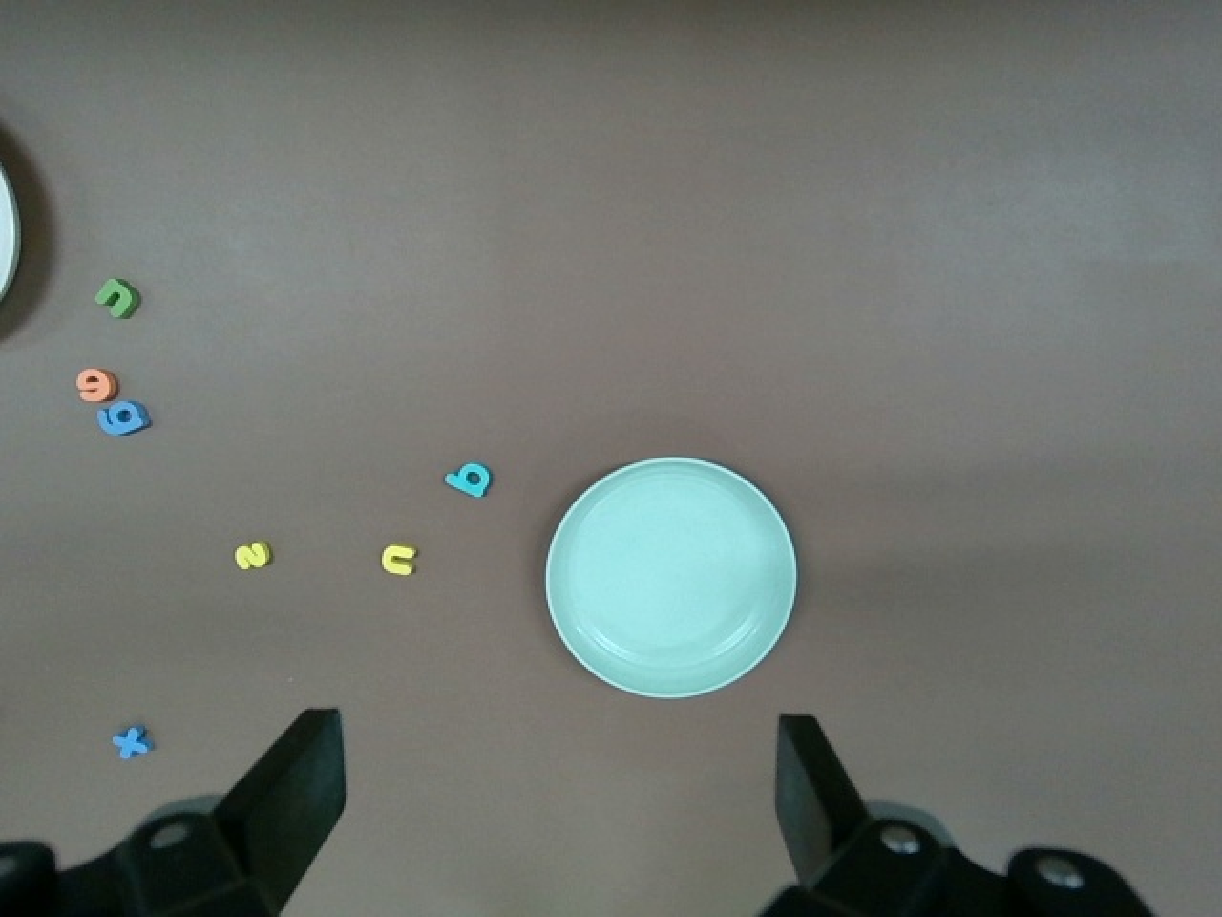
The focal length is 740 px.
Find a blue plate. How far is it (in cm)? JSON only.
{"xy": [673, 564], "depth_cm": 60.3}
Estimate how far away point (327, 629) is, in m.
0.614
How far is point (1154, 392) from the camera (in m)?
0.584
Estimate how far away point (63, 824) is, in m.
0.642
